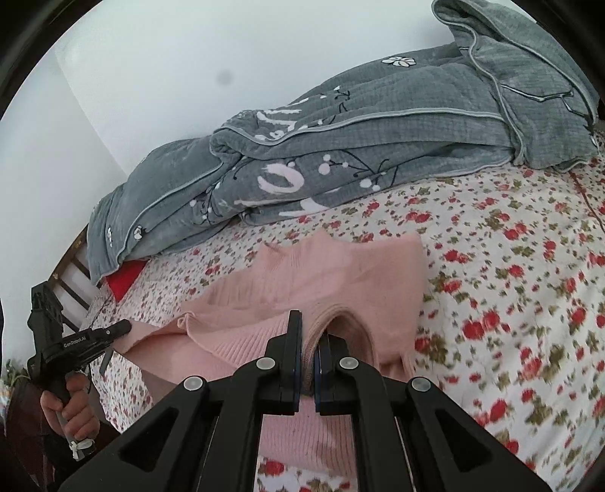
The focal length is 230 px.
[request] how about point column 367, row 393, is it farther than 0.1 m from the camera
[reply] No
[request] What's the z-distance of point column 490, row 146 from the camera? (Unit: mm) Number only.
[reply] 282
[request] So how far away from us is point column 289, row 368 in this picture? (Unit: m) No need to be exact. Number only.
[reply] 0.08
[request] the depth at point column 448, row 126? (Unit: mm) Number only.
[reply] 278
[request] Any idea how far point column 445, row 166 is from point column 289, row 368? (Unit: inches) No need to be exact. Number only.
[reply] 16
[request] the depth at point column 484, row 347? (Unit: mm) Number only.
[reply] 153
